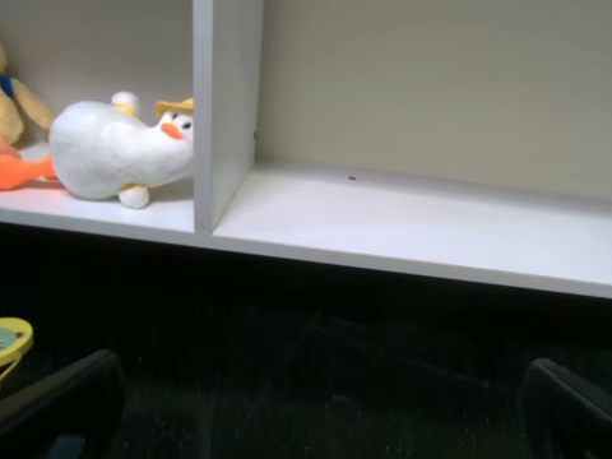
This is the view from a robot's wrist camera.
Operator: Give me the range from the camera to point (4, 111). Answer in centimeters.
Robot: Somewhere near 39.8 centimeters.
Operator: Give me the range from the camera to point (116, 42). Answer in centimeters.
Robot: Somewhere near 42.6 centimeters.
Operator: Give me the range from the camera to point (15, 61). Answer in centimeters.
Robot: Somewhere near 44.4 centimeters.
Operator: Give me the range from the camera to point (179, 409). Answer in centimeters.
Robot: Somewhere near 28.6 centimeters.
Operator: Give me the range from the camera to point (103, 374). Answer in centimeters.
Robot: Somewhere near 8.9 centimeters.
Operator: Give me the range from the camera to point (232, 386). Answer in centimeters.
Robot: Somewhere near 30.8 centimeters.
